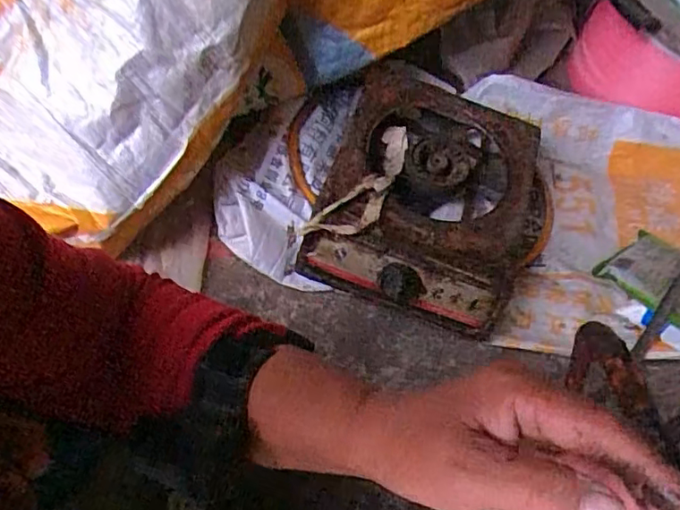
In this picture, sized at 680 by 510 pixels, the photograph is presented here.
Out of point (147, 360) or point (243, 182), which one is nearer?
point (147, 360)

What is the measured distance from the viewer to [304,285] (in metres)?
0.855

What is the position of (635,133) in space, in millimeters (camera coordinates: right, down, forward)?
(540, -222, 1067)

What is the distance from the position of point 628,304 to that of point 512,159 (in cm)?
30.3

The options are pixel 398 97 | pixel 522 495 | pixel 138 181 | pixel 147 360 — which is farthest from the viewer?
pixel 398 97

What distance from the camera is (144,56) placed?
0.670 metres

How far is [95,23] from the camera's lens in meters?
0.658

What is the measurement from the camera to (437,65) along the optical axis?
3.396ft

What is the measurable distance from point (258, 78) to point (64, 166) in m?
0.355

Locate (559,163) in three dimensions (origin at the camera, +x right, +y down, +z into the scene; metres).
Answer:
(0.406, -0.170, 1.080)

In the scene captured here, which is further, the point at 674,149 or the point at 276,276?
the point at 674,149

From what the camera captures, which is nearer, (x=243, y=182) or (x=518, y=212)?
(x=243, y=182)

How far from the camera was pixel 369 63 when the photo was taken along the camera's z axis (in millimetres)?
950

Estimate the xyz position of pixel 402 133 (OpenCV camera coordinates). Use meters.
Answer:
(0.099, -0.193, 0.932)

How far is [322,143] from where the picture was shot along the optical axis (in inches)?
38.59

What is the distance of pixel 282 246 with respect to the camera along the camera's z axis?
866 millimetres

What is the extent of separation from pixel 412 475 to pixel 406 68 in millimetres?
951

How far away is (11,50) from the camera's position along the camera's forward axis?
673 mm

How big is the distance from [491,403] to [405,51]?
0.877 meters

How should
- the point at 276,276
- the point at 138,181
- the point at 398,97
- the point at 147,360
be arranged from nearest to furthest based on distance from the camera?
the point at 147,360 → the point at 138,181 → the point at 276,276 → the point at 398,97

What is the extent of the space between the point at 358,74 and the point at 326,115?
0.276ft

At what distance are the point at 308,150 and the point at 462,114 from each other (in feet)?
0.887

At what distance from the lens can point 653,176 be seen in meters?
1.081
